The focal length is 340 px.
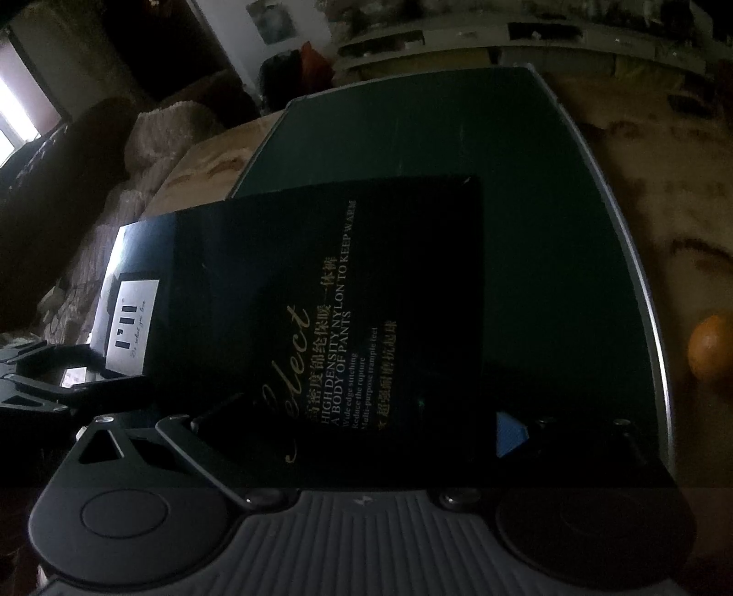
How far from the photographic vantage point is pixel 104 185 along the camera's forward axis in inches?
44.76

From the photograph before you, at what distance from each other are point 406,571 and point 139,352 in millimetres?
188

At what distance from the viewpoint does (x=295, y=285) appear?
14.3 cm

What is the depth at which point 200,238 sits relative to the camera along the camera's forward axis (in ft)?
0.56

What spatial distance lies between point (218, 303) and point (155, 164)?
1.39 metres

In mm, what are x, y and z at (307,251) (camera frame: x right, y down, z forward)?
(-24, -28, 146)

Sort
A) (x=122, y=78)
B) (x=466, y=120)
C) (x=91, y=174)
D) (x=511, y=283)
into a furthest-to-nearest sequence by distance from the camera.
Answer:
(x=122, y=78)
(x=91, y=174)
(x=466, y=120)
(x=511, y=283)

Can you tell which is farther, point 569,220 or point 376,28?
point 376,28

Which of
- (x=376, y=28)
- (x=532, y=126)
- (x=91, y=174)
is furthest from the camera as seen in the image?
(x=376, y=28)

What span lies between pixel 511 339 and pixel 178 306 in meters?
0.24

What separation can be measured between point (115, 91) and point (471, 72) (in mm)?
2420

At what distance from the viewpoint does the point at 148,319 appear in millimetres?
170

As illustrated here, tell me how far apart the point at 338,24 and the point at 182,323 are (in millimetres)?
1949

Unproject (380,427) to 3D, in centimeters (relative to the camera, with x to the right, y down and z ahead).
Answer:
(0.6, 3.9, 11.4)

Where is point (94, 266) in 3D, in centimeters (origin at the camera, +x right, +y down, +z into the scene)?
(-86.9, -16.0, 84.6)

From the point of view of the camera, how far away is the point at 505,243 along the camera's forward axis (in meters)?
0.31

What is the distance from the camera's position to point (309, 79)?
1583 mm

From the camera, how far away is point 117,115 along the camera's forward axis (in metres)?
1.15

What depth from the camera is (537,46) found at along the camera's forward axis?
3.774ft

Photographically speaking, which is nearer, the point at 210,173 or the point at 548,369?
the point at 548,369

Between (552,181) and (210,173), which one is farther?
(210,173)

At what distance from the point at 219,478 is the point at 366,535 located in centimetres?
3.6

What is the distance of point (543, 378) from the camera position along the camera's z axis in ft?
0.78
